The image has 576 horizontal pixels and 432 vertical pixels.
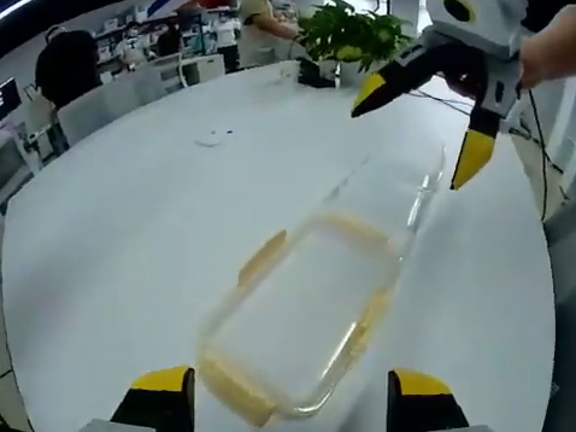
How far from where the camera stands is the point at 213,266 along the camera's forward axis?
23.0cm

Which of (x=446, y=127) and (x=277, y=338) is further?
(x=446, y=127)

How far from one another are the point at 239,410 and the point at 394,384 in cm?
11.3

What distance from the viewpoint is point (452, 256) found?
229 mm

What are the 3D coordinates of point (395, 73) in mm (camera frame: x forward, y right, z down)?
(190, 95, -133)

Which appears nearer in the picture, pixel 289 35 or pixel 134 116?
pixel 134 116

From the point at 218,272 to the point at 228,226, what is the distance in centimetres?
6.0

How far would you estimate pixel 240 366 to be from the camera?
159mm

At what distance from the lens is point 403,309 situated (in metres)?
0.188

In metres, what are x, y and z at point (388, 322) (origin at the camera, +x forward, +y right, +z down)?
(0.181, 0.082, 0.084)

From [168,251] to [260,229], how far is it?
10.2 cm

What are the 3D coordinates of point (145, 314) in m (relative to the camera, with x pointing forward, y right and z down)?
(0.191, -0.130, 0.083)

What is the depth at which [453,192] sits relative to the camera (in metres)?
0.316

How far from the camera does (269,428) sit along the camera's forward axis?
124 millimetres

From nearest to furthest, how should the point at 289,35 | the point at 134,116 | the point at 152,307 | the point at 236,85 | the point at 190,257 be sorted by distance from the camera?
the point at 152,307
the point at 190,257
the point at 134,116
the point at 236,85
the point at 289,35

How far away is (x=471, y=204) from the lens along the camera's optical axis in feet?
0.971

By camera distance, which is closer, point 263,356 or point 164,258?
point 263,356

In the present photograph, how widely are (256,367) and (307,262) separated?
105mm

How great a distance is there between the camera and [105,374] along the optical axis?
14.4 cm

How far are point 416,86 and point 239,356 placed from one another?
280 mm

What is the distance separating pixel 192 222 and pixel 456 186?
0.260m

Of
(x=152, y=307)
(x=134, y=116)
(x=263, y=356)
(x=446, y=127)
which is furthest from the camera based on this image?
(x=134, y=116)

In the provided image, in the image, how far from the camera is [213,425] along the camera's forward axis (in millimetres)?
125
